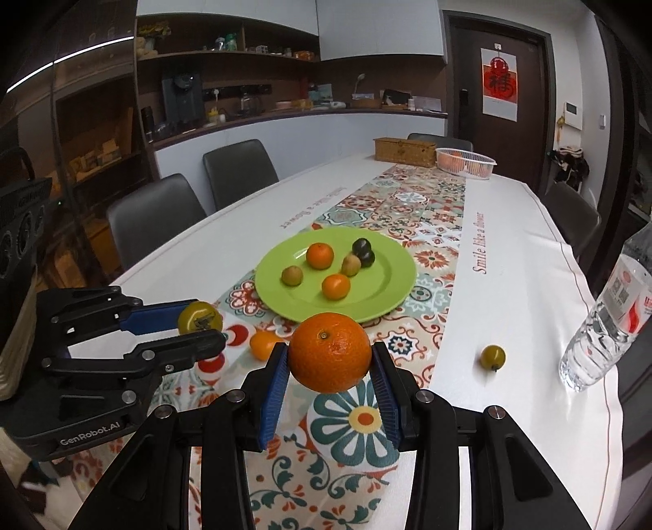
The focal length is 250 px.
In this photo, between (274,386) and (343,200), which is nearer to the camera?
(274,386)

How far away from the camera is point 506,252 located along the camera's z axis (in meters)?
0.379

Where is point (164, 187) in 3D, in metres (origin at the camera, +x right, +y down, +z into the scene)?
(-0.628, -0.355, 0.757)

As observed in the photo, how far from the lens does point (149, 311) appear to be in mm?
126

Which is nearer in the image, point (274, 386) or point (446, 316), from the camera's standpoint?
point (274, 386)

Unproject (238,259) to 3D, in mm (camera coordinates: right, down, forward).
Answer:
(-157, -36, 411)

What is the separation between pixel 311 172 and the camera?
0.860 m

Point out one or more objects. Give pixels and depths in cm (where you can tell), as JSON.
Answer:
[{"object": "clear plastic basket", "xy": [466, 162]}, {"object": "white tablecloth", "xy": [509, 253], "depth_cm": 37.9}, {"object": "water bottle", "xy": [606, 318]}, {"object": "wicker box", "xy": [405, 152], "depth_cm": 90.0}, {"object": "small orange fruit", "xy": [263, 343], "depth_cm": 23.5}]

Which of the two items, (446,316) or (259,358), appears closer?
(259,358)

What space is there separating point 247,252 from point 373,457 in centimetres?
37.3

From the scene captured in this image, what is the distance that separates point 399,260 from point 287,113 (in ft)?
4.890

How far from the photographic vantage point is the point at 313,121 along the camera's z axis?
1.544 metres

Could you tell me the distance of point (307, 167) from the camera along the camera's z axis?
1632mm

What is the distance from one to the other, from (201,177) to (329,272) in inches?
38.45

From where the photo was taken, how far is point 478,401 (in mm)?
188

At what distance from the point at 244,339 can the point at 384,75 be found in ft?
7.620

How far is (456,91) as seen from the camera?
147.1 cm

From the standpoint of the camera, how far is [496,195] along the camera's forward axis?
63.8 cm
